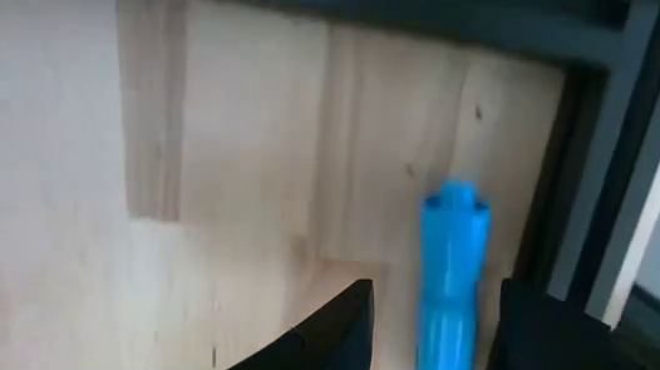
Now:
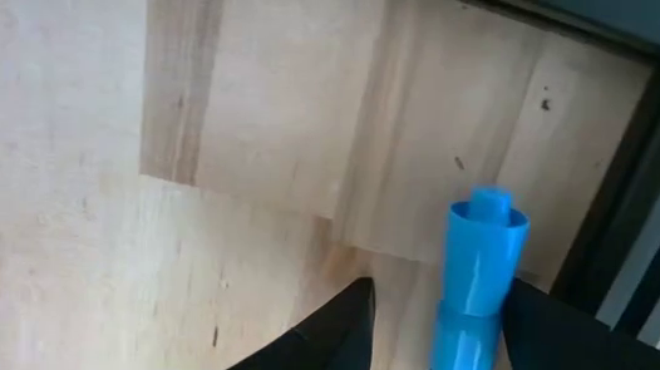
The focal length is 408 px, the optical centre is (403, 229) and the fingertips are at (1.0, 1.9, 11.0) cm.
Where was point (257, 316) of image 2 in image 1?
[250, 331]
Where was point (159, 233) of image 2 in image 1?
[152, 269]
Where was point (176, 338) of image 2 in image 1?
[177, 358]
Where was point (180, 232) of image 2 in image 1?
[170, 265]
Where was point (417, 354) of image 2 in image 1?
[401, 345]
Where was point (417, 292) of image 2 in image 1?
[392, 290]
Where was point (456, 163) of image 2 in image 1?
[407, 172]
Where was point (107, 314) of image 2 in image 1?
[111, 343]
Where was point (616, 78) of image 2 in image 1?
[536, 83]
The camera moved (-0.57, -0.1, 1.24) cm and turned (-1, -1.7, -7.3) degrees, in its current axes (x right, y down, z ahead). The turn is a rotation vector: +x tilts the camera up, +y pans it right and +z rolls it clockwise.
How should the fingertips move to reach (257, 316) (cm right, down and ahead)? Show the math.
Match in image 1: (250, 331)
Lens distortion: small
Corrected for the turn = (250, 331) rotated by (1, 1.7, 7.3) degrees = (253, 303)
Disparity in y = 303 − 316 = -13 px
Pixels from centre = 303 − 229 = 74 px
Depth = (focal length × move down − pixels from centre × move ahead) ÷ disparity = (408 × (-0.1) − 74 × 1.24) ÷ (-13) = (-40.8 − 91.76) ÷ (-13) = -132.56 ÷ (-13) = 10.2 cm
Right of the camera = (x − centre x) × depth ÷ focal length = (257 − 403) × 10.2 ÷ 408 = -3.6 cm
Down from the camera = (y − centre y) × depth ÷ focal length = (316 − 229) × 10.2 ÷ 408 = 2.2 cm
From the fingertips = (right, down, depth) − fingertips = (-3.6, 2.2, 10.2) − (1.0, 1.9, 11.0) = (-4.6, 0.3, -0.8) cm
Between the fingers? maybe
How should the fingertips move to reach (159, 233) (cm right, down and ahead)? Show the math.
Match in image 1: (152, 269)
Lens distortion: small
Corrected for the turn = (152, 269) rotated by (1, 1.7, 7.3) degrees = (166, 230)
Disparity in x = 166 − 159 = 7 px, too small to triangulate
Estimated depth ≈ 9.7 cm
Right of the camera = (x − centre x) × depth ÷ focal length = (159 − 403) × 9.7 ÷ 408 = -5.8 cm
Down from the camera = (y − centre y) × depth ÷ focal length = (233 − 229) × 9.7 ÷ 408 = 0.1 cm
From the fingertips = (right, down, depth) − fingertips = (-5.8, 0.1, 9.7) − (1.0, 1.9, 11.0) = (-6.8, -1.8, -1.3) cm
Between the fingers? no
